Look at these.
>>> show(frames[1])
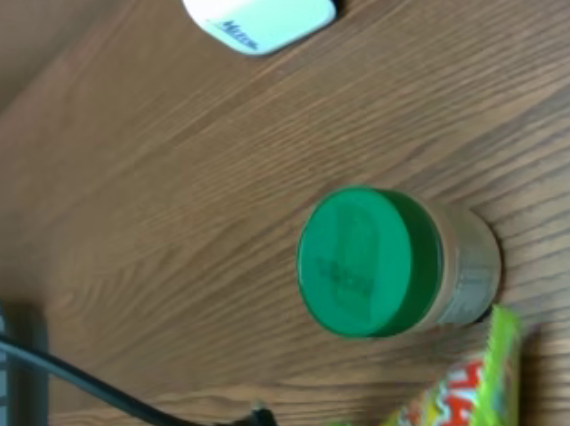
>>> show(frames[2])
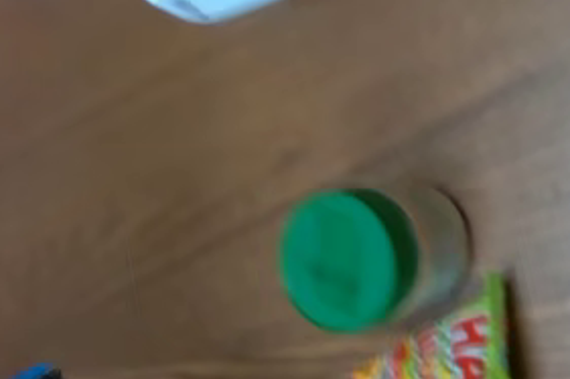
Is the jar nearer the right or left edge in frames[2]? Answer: right
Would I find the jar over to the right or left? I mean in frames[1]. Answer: right
